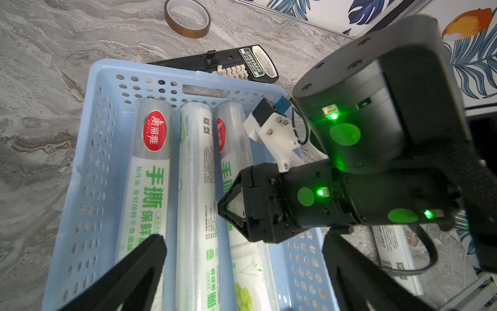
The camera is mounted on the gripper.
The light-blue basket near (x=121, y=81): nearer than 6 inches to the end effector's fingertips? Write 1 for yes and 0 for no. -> 0
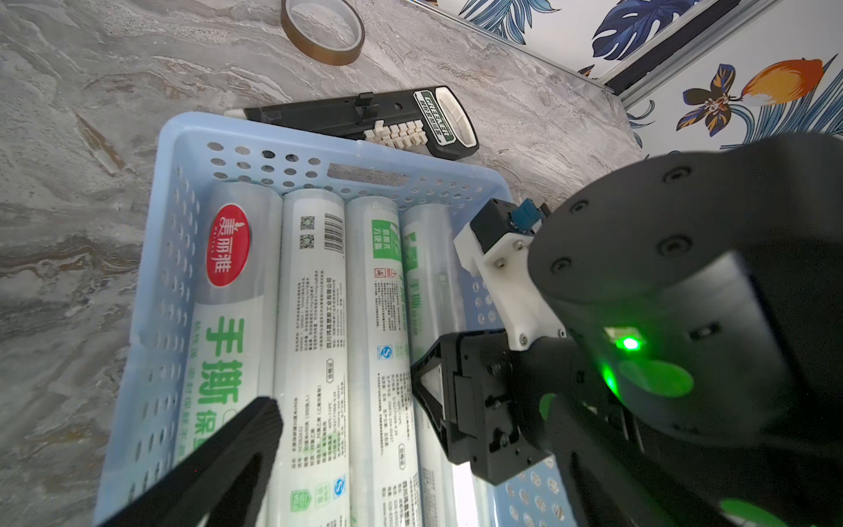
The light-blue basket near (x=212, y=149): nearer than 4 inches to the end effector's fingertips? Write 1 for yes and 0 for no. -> 0
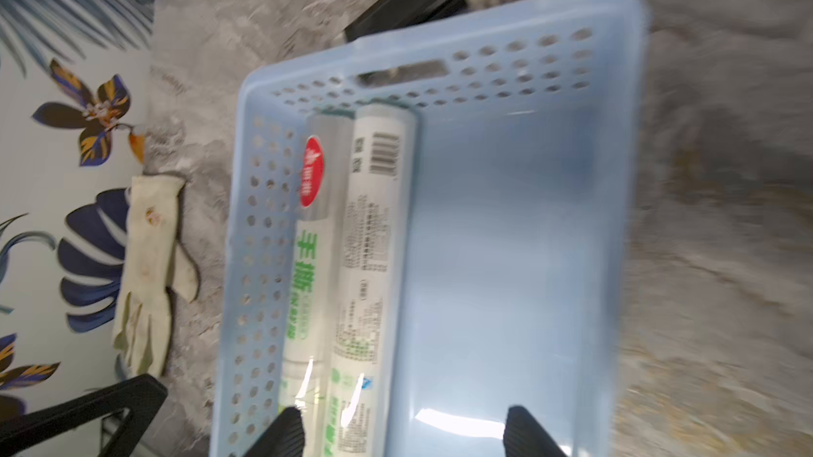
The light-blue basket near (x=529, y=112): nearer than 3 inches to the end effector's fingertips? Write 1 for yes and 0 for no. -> 0
